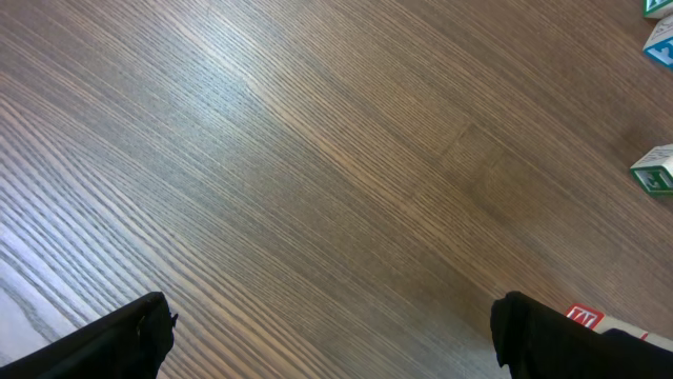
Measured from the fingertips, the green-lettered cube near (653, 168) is 31.3 centimeters away.
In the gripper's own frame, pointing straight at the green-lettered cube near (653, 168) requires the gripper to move down.
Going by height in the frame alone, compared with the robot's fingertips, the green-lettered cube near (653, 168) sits higher.
